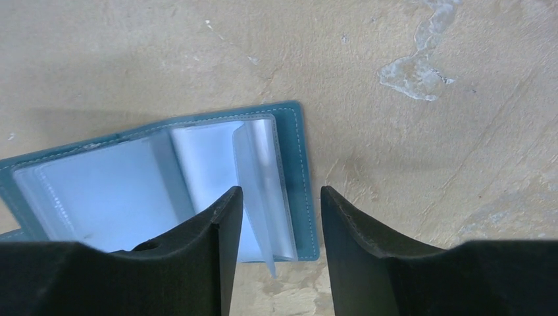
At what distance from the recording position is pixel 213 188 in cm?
16.9

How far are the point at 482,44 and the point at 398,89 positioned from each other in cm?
4.3

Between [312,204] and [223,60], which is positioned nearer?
[223,60]

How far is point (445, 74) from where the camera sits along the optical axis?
0.14 m

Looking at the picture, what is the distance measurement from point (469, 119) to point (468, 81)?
0.02m

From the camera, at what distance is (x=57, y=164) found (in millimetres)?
138

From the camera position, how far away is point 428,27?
0.439 feet

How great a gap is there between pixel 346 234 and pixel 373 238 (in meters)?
0.01

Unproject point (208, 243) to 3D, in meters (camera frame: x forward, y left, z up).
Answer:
(0.083, 0.022, -0.023)

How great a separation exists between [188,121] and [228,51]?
0.04 meters

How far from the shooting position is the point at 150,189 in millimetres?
156

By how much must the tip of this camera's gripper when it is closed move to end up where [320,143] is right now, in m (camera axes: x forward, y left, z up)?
(0.011, -0.022, 0.026)

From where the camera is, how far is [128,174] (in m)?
0.15

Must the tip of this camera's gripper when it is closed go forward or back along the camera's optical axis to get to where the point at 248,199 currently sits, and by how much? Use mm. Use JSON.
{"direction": "forward", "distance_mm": 20}

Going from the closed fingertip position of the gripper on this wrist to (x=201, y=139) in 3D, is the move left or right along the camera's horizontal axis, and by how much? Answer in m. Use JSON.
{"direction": "left", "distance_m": 0.044}

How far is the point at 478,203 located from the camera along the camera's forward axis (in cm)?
17.2

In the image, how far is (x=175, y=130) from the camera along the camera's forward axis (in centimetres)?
15.8

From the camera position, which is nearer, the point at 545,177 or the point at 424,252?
the point at 424,252

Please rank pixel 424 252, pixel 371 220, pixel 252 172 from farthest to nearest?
pixel 252 172, pixel 371 220, pixel 424 252

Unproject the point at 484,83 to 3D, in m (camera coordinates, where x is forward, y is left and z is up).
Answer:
(0.143, -0.101, 0.040)

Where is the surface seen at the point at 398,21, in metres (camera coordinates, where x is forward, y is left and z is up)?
(0.133, -0.054, 0.067)

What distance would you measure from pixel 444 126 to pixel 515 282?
0.459ft

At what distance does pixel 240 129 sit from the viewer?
154 millimetres

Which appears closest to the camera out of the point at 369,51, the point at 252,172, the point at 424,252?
the point at 424,252

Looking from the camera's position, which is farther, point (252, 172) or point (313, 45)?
point (252, 172)

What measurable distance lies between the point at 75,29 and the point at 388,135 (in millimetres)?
172

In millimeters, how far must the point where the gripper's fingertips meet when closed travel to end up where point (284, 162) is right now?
20
